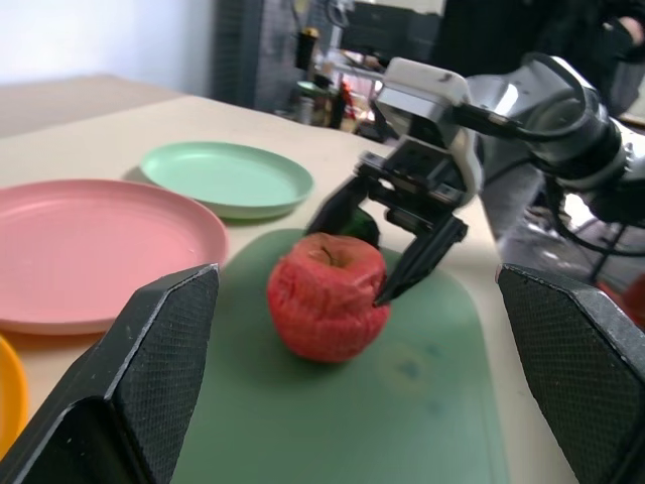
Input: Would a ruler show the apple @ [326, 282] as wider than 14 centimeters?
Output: No
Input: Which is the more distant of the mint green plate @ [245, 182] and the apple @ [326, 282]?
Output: mint green plate
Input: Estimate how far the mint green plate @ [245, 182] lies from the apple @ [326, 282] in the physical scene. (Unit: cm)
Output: 28.8
